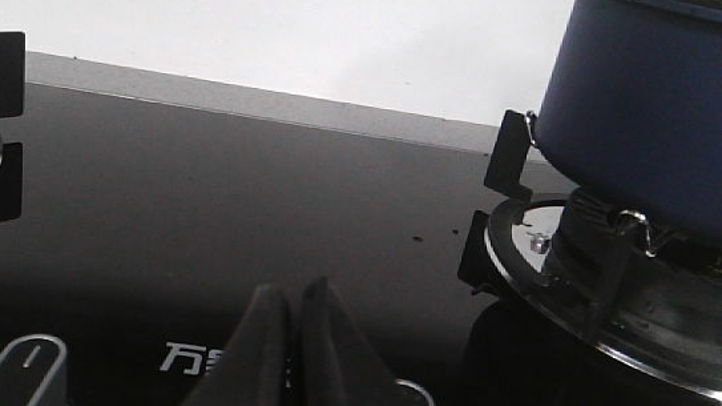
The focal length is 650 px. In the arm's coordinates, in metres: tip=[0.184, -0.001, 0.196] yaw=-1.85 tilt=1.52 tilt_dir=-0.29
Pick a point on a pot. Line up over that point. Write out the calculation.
Pot: at (642, 108)
Where the gripper would land: below the image
Offset right in the image ≈ 0.136 m
Offset up in the image ≈ 0.145 m
Image right, in the arm's axes = (cos(yaw), sin(yaw)) = (cos(-1.85), sin(-1.85)) = (-0.276, -0.961)
Image up, in the arm's axes = (-sin(yaw), cos(yaw)) = (0.961, -0.276)
Move = offset right × image right + offset up × image up = 0.136 × (-0.276, -0.961) + 0.145 × (0.961, -0.276) = (0.102, -0.171) m
New position = tip + move = (0.184, -0.001) + (0.102, -0.171) = (0.286, -0.172) m
Length of the move = √(0.102² + (-0.171)²) = 0.199 m
Lined up before the move (within 0.02 m)? 0.199 ≥ 0.02, so no
